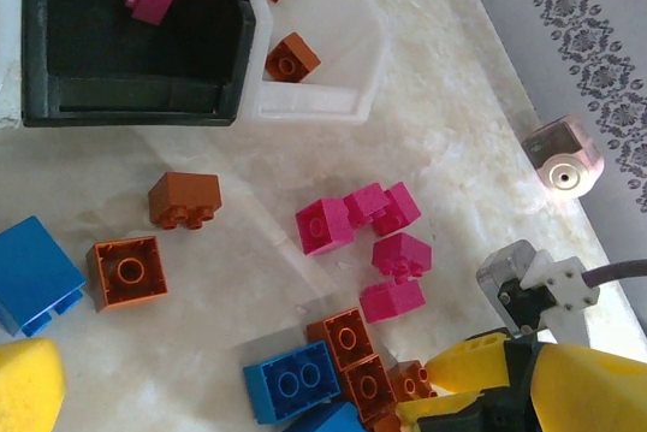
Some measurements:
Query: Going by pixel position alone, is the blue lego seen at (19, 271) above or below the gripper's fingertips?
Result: The blue lego seen at (19, 271) appears above the gripper's fingertips in the picture.
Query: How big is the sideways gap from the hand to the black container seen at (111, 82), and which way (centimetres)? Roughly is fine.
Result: 10 cm to the left or so.
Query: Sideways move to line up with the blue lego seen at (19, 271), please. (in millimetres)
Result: Looks like 118 mm to the left.
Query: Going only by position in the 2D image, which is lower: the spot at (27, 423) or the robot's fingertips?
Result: The spot at (27, 423) is lower in the 2D image.
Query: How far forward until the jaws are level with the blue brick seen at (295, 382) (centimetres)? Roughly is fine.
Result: That'd be 12 cm.
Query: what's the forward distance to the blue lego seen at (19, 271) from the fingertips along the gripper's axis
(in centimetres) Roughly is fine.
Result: Around 10 cm forward.
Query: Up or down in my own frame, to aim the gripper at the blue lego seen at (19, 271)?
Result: In gripper coordinates, the vertical direction toward the blue lego seen at (19, 271) is down.
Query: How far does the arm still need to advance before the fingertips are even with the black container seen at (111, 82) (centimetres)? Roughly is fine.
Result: The black container seen at (111, 82) is 18 cm ahead.
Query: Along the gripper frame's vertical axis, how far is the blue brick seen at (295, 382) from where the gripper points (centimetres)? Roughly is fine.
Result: In gripper coordinates, the vertical correction needed to align with the blue brick seen at (295, 382) is 14 cm down.
